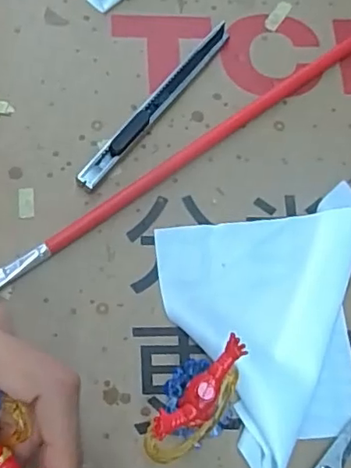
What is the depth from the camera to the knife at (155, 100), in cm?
29.9
